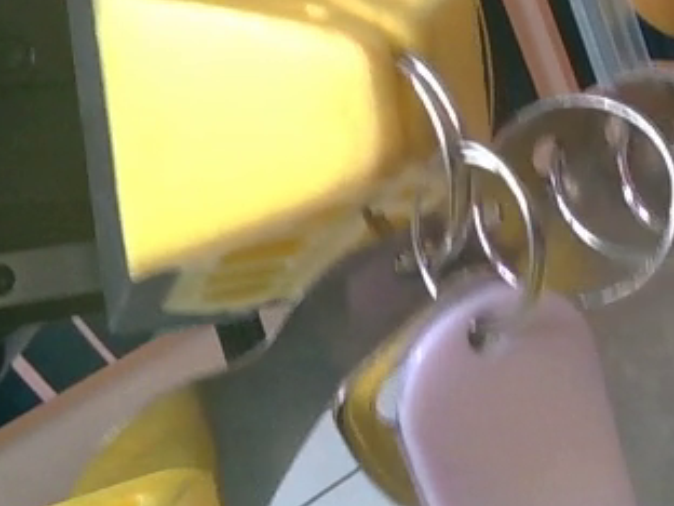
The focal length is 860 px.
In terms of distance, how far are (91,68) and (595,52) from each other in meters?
0.776

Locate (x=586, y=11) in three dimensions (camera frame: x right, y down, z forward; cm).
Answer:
(24.1, -23.2, 79.0)

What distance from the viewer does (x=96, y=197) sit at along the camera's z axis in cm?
12.2

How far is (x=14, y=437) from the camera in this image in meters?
0.731

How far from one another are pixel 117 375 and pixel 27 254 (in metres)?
0.608

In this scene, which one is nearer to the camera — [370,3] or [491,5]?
[370,3]

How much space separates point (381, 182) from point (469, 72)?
2.3cm

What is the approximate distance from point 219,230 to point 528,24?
0.752 m

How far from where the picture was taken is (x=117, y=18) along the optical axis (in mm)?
97

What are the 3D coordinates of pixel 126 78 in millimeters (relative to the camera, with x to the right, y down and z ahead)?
(-24, -20, 98)

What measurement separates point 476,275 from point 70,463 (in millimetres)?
718

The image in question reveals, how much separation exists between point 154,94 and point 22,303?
2.98 inches

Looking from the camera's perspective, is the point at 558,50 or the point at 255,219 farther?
the point at 558,50

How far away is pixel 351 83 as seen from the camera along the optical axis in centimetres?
8.6

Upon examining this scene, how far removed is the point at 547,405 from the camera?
96mm

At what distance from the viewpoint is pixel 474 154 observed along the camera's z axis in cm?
9.0

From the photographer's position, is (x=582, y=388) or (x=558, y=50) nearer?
(x=582, y=388)

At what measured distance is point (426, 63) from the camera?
0.283 ft

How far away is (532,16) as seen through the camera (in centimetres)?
78.8

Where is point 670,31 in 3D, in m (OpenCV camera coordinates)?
(0.307, -0.204, 0.747)

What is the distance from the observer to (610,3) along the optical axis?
2.568ft
